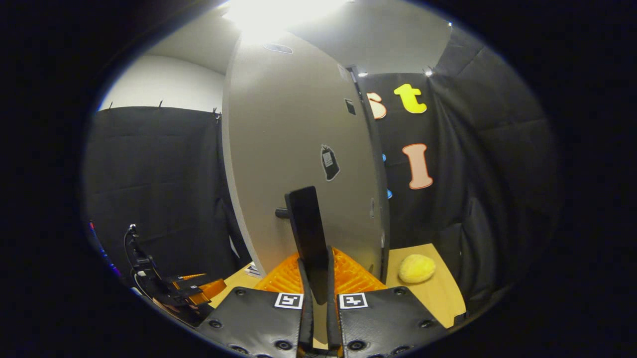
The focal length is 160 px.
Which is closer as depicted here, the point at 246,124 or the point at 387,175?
the point at 246,124

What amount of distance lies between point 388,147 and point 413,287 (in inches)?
32.27

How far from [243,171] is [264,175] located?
19mm

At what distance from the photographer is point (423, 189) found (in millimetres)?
815

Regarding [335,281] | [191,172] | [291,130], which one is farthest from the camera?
[191,172]

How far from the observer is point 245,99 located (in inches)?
4.34

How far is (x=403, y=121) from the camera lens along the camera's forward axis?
804mm

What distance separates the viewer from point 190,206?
2.763ft

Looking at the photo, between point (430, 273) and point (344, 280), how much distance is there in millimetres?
661

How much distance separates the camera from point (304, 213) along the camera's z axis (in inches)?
4.69

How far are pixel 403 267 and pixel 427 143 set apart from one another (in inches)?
31.46

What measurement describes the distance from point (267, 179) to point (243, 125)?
0.183ft

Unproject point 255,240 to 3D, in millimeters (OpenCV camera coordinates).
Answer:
(-50, 51, 110)

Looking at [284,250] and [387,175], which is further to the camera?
[387,175]

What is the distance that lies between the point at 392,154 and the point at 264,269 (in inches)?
34.99

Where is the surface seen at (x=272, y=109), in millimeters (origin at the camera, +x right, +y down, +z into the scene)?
(-46, -82, 136)

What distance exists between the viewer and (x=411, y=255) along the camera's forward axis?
578 mm

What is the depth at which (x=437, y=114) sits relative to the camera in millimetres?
755

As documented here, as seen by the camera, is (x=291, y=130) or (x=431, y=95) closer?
(x=291, y=130)

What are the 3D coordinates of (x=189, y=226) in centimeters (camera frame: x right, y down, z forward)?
(-91.5, 34.8, 80.3)

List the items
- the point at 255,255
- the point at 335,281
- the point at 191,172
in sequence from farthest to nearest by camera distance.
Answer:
the point at 191,172, the point at 255,255, the point at 335,281

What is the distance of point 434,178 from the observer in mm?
800

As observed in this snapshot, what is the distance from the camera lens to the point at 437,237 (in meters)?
0.80
